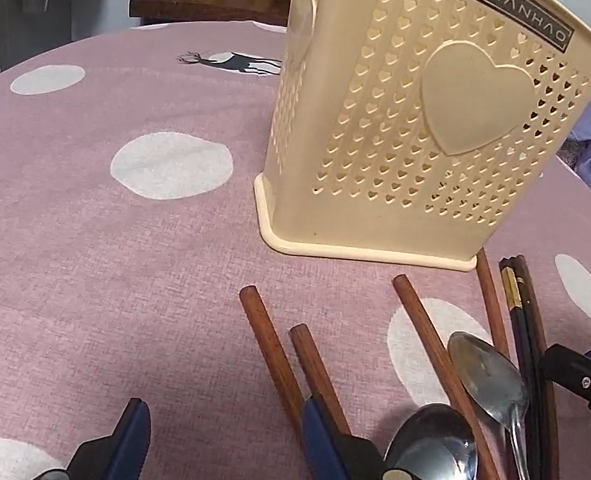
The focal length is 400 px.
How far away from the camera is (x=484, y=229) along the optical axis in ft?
0.656

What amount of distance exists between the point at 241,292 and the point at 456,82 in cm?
12.2

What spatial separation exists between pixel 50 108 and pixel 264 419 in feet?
0.874

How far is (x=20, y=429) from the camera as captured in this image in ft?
0.323

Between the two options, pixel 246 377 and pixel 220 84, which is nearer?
pixel 246 377

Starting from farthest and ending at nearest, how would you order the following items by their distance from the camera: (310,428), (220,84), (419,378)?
(220,84)
(419,378)
(310,428)

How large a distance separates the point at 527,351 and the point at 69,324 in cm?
22.6

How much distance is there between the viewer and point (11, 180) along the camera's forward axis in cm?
18.3

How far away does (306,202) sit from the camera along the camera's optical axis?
17.2cm

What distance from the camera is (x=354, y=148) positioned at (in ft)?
0.510

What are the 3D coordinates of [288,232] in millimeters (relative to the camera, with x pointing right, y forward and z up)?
(-3, 186, 3)

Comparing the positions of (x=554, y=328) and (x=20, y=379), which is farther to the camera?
(x=554, y=328)

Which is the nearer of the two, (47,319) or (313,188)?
(47,319)

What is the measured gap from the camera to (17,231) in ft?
0.520

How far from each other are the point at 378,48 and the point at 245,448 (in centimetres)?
14.3

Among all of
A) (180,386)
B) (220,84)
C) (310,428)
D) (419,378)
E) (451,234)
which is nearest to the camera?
(310,428)

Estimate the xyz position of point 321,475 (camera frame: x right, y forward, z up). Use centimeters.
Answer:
(0.8, 8.4, -5.7)

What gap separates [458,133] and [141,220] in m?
0.150

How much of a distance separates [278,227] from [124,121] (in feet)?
0.476

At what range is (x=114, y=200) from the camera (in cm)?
18.8

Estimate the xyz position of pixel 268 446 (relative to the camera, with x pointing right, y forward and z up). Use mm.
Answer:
(-8, 122, -70)

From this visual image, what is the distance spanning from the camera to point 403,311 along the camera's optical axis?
183 millimetres

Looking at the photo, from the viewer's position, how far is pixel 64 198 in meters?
0.181
